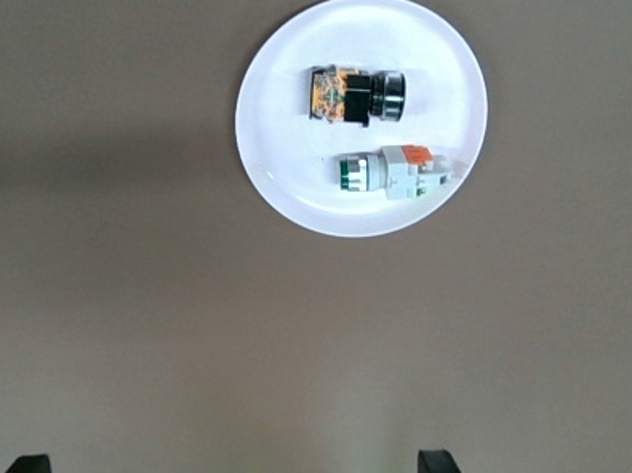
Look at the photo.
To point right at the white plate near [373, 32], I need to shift 8.2 cm to the right and 17.2 cm up.
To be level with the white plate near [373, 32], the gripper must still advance 29.1 cm.
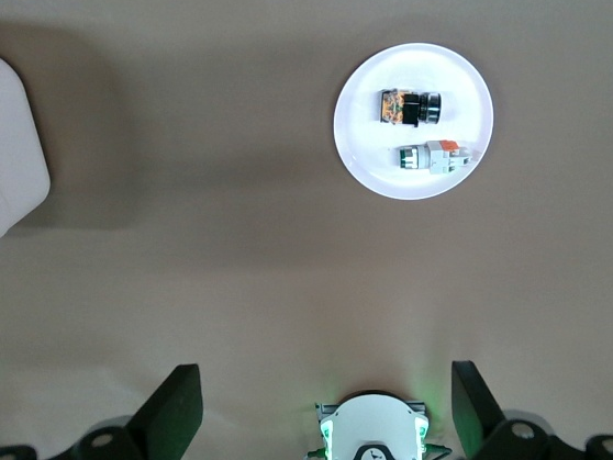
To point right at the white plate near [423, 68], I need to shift 9.1 cm to the right and 18.7 cm up.
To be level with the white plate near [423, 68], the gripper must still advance 33.3 cm.
